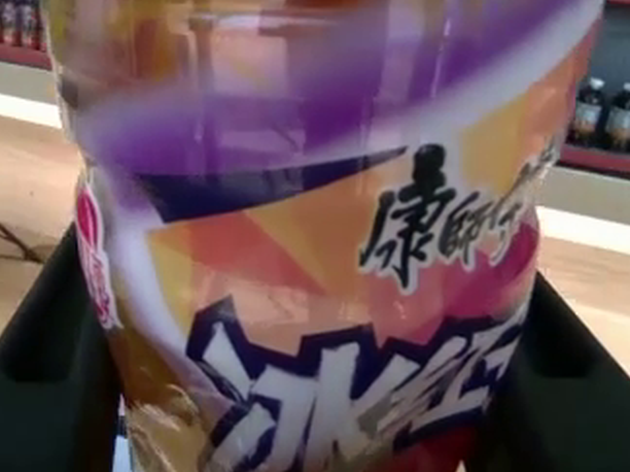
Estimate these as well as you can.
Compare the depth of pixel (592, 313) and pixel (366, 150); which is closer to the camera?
pixel (366, 150)

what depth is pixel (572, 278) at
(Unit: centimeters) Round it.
48 centimetres

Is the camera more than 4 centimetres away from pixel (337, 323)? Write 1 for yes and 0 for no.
1

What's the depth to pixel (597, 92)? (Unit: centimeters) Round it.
165 centimetres

